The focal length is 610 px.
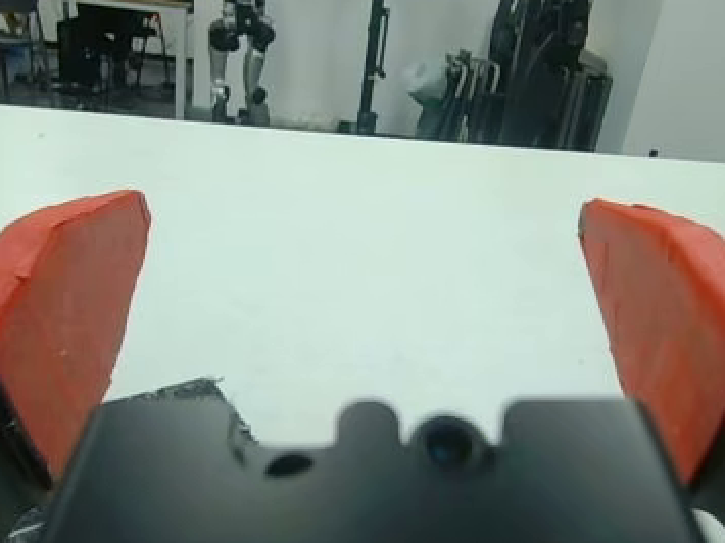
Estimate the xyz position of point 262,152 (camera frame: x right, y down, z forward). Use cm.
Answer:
(-8.9, -10.6, 54.4)

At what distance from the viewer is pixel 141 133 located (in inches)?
21.42

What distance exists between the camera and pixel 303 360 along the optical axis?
263 millimetres

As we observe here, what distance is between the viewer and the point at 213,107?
2667 millimetres

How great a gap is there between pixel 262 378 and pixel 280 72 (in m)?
2.757

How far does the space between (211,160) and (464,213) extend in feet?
0.687

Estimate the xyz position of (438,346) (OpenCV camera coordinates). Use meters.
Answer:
(0.036, 0.035, 0.291)

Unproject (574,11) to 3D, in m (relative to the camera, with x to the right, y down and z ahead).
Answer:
(0.536, -0.658, 1.542)

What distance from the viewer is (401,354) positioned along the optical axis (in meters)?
0.280

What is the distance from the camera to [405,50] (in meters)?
2.727

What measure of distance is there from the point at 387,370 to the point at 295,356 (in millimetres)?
40

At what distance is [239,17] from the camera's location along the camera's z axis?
8.104 ft

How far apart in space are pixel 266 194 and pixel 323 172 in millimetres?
83

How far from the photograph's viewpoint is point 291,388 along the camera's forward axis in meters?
0.244

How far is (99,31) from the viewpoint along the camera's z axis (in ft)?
10.782

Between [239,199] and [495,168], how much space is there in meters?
0.277

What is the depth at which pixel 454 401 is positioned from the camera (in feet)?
0.836
